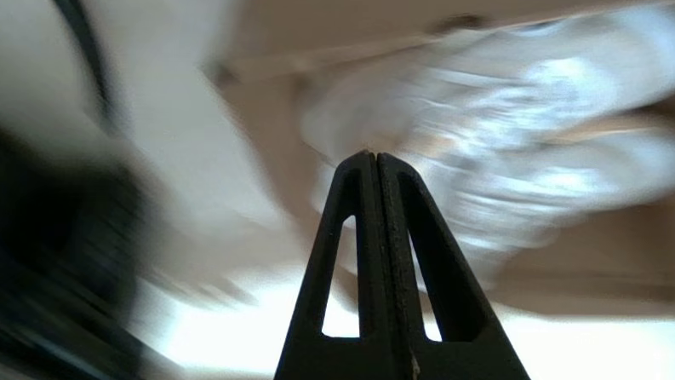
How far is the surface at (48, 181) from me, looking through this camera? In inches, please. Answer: 23.2 inches
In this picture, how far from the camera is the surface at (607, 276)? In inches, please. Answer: 17.7 inches
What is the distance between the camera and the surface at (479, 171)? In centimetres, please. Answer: 38.3 centimetres
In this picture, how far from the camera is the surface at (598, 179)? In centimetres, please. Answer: 38.4 centimetres
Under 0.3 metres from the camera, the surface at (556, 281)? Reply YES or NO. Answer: NO
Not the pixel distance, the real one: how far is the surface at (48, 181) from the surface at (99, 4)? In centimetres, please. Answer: 23.2 centimetres
